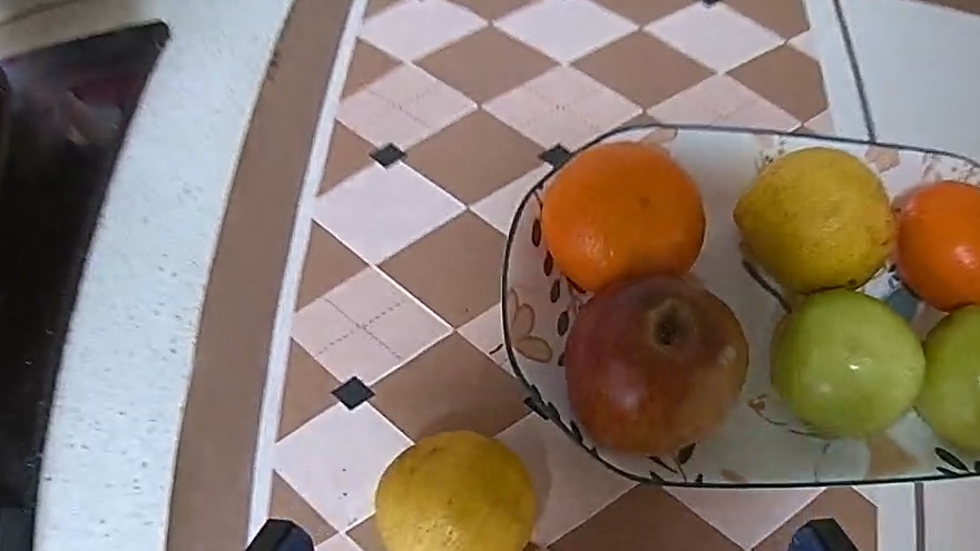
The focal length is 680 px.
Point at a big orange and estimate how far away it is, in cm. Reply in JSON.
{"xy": [619, 212], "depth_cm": 24.7}
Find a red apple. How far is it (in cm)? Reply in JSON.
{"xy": [656, 352], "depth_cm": 22.1}
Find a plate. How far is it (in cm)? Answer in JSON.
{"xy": [762, 443], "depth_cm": 26.4}
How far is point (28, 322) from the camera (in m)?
0.298
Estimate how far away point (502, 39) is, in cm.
35.0
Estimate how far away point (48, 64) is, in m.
0.362
